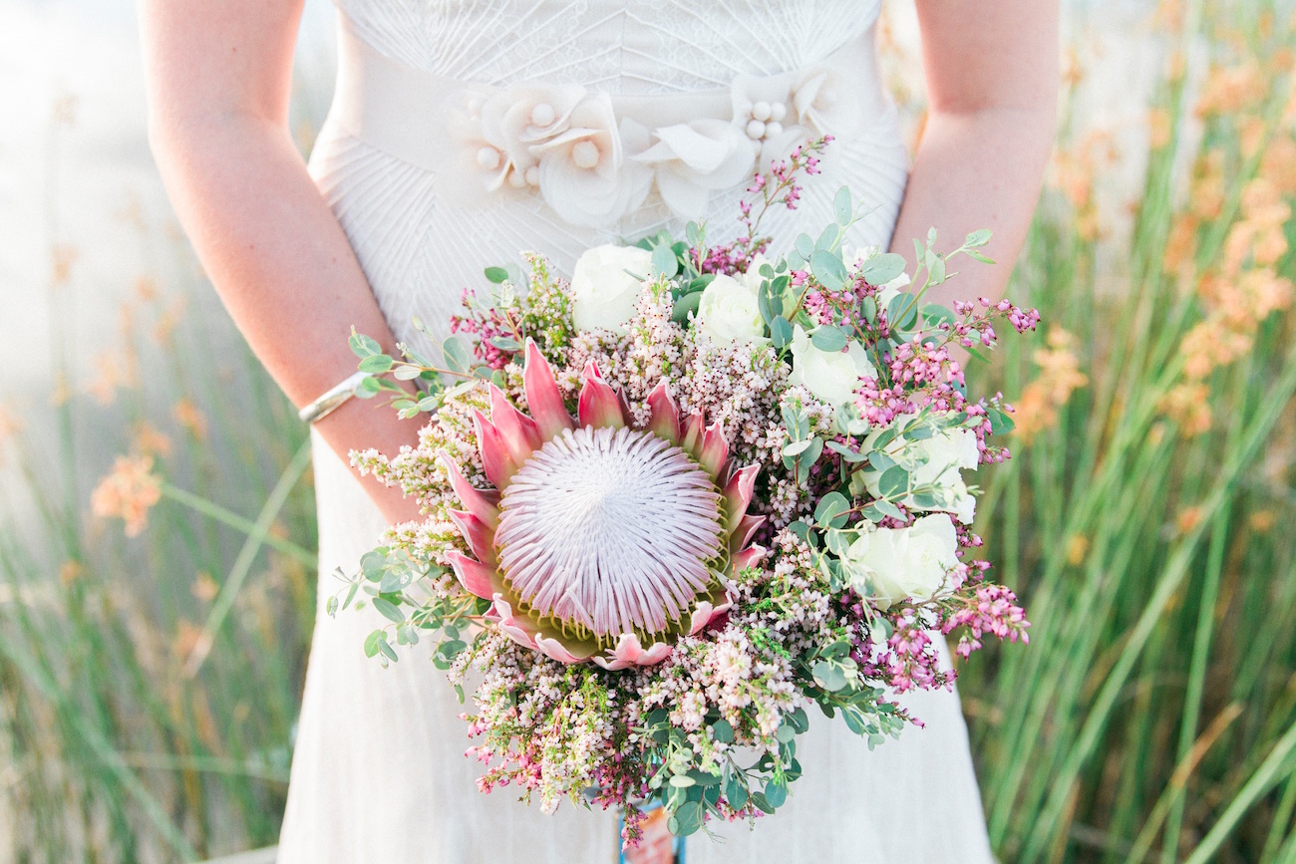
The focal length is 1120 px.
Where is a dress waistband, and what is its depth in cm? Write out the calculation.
Location: (601, 131)
Edge pixels: (345, 131), (893, 128)
Size in pixels = sqrt((893 - 345)^2 + (131 - 128)^2) = 548 px
True size: about 29.1 cm
Distance from the camera = focal length * true size / size in pixels = 1120 * 29.1 / 548 = 59.5 cm
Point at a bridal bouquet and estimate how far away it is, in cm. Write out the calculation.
Location: (692, 508)
Edge pixels: (381, 658), (1014, 306)
Size in pixels = sqrt((1014 - 381)^2 + (658 - 306)^2) = 724 px
True size: about 30.9 cm
Distance from the camera = focal length * true size / size in pixels = 1120 * 30.9 / 724 = 47.8 cm
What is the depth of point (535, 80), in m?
0.592
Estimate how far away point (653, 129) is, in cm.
59.9
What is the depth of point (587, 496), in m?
0.464
